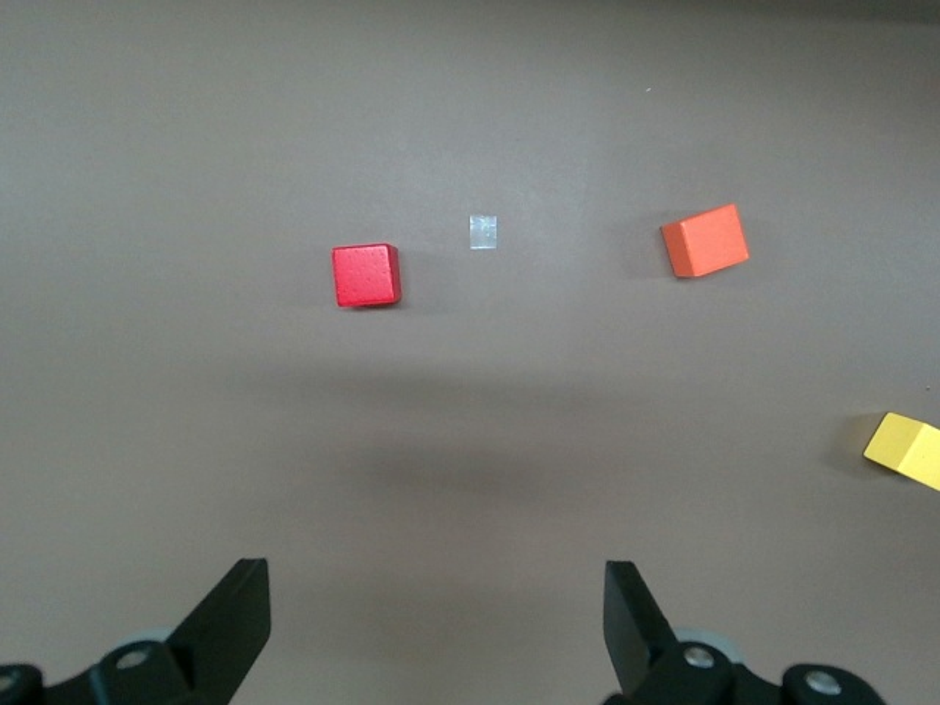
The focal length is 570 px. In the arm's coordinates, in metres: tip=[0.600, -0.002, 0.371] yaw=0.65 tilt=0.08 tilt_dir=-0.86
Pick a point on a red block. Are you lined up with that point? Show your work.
Red block: at (367, 279)
Spot straight below the gripper: (462, 359)
Error right in the picture ≈ -0.076 m
Error up in the picture ≈ 0.077 m
Picture right, in the arm's axes = (cos(yaw), sin(yaw)) = (cos(0.65), sin(0.65)) = (0.796, 0.605)
Picture up, in the arm's axes = (-sin(yaw), cos(yaw)) = (-0.605, 0.796)
Move = error right × picture right + error up × picture up = -0.076 × (0.796, 0.605) + 0.077 × (-0.605, 0.796) = (-0.107, 0.015) m
Target = tip + move = (0.600, -0.002) + (-0.107, 0.015) = (0.493, 0.013) m
Length of the move = √((-0.107)² + 0.015²) = 0.108 m
Lined up (within 0.02 m)? 0.108 ≥ 0.02, so no
